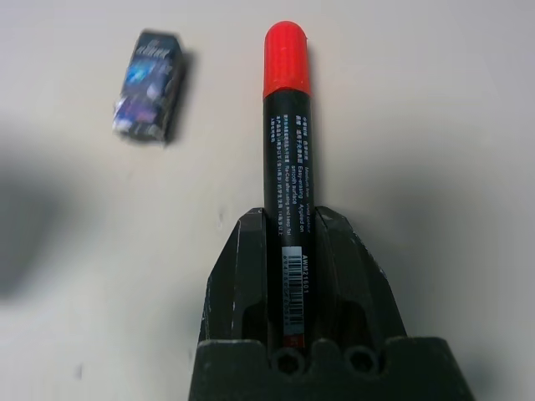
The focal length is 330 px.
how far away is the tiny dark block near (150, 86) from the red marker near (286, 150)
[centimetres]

It comes to 5.9 centimetres.

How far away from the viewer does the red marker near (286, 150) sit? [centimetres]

The red marker near (286, 150) sits about 11.6 centimetres away.

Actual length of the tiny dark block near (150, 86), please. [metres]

It's about 0.045 metres long.

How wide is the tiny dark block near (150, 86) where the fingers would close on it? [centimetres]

About 2.1 centimetres across.

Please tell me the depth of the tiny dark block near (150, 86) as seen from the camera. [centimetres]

The depth is 12.7 centimetres.

